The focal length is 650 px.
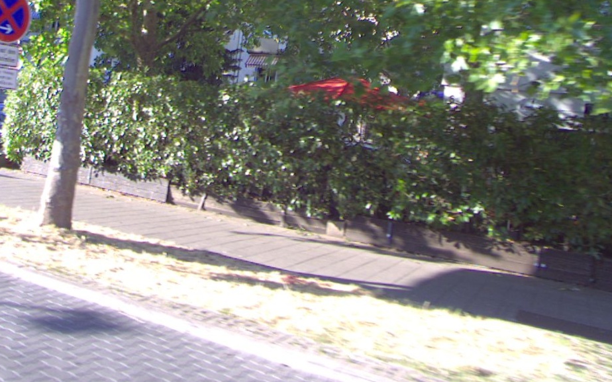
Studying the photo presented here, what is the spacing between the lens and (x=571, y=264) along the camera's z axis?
1020cm

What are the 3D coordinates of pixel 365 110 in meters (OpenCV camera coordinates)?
(0.97, -1.31, 11.26)

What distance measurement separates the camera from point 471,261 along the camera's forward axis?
10598 millimetres

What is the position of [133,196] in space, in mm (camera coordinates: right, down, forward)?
(-3473, 129, 12871)

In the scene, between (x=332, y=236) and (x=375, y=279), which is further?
(x=332, y=236)

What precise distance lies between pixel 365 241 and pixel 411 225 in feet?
2.94

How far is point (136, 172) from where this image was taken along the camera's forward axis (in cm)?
1321

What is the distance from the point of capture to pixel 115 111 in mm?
12268

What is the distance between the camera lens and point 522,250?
34.2ft

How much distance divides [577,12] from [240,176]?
22.1 feet

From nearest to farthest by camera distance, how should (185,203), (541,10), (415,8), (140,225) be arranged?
(541,10), (415,8), (140,225), (185,203)

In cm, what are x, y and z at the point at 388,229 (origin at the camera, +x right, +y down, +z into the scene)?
(131, 59, 1107)

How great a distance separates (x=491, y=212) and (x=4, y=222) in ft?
22.7

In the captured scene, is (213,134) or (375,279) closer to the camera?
(375,279)

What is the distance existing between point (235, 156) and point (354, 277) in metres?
4.25

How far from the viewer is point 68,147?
274 inches

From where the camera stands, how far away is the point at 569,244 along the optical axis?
10.3 metres

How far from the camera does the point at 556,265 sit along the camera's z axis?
10263 millimetres

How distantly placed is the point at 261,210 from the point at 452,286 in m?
4.20

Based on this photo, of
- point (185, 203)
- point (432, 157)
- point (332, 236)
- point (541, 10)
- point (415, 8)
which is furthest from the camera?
point (185, 203)

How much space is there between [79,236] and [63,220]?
25 cm

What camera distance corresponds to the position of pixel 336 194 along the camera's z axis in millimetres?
11085
